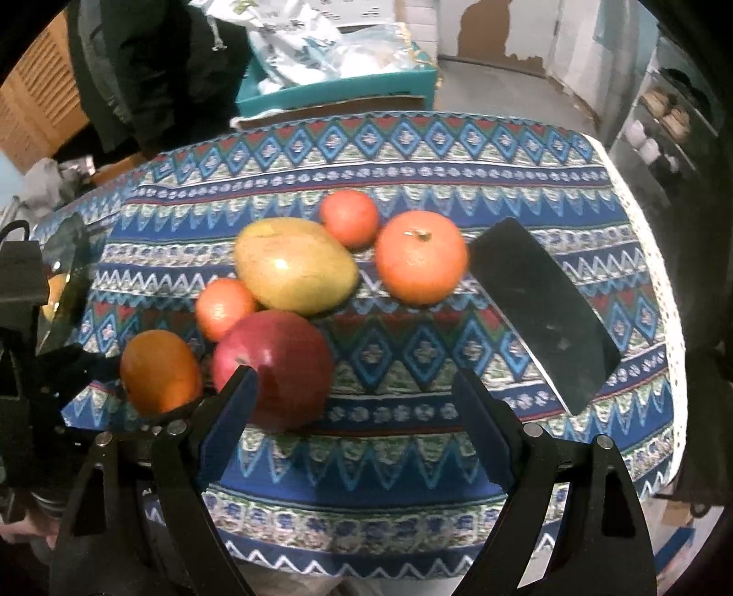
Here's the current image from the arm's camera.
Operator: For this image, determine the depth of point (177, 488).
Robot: 0.045 meters
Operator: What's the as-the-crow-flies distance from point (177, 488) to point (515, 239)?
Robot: 0.252 meters
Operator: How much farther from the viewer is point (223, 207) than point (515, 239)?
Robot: 0.050 meters
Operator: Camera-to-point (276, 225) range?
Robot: 0.162 meters
